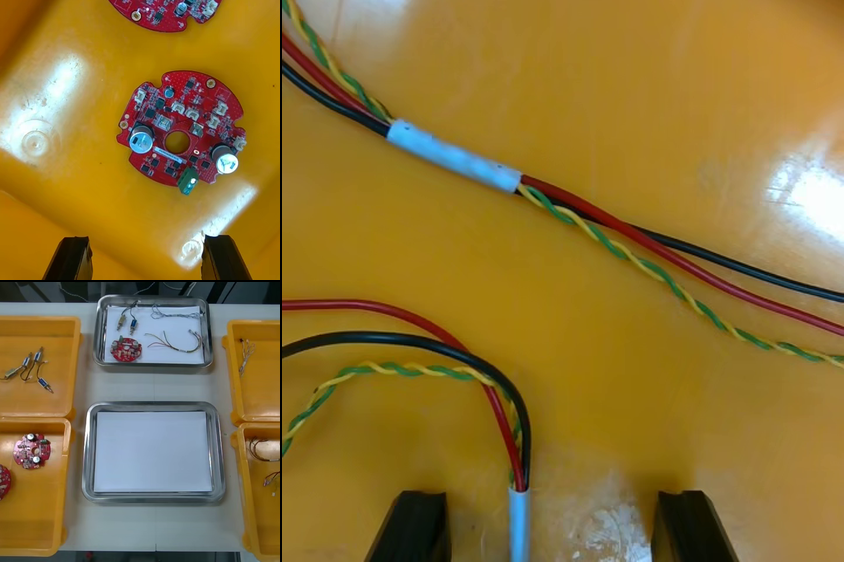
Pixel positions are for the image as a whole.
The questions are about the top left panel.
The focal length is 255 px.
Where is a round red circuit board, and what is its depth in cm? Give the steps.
Pixel: (182, 127)
Opposite edges: (127, 104), (238, 153)
Apparent span = √((238 − 127)² + (153 − 104)²) = 121 px
Physical span ≈ 9.2 cm
Depth = focal length × physical span / apparent span = 255 × 9.2 / 121 = 19.4 cm
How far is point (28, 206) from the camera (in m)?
0.20
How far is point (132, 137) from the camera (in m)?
0.17
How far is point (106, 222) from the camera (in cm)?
21.1
